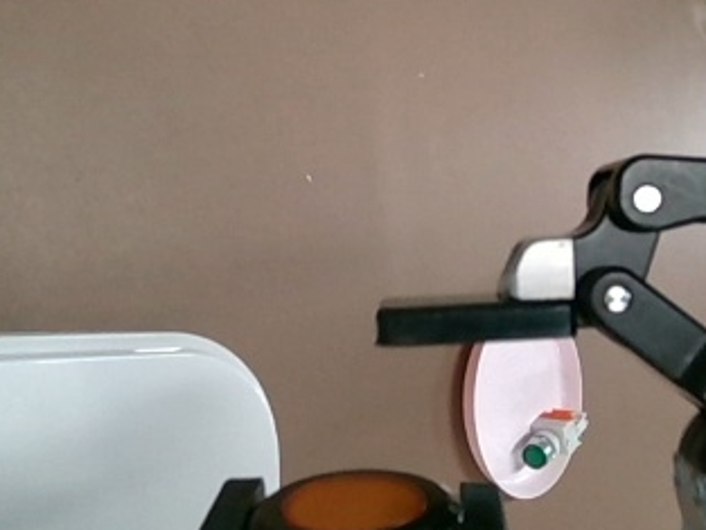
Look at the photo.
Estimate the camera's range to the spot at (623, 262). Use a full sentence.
The distance between the lens and the spot at (623, 262) is 6.9 inches.
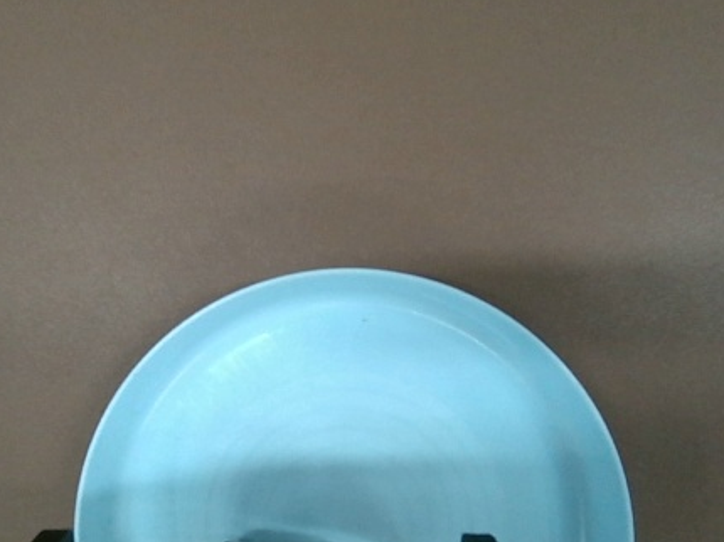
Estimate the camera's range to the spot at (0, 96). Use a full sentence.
The distance between the lens and the spot at (0, 96) is 9.0 inches.
